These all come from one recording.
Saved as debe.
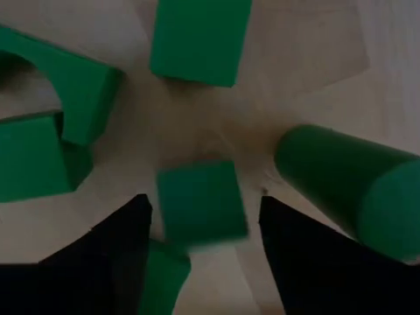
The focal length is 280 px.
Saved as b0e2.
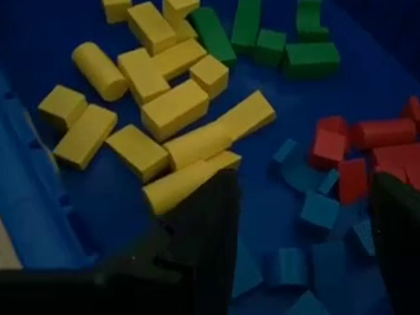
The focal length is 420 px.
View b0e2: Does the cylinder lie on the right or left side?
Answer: left
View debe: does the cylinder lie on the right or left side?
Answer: right
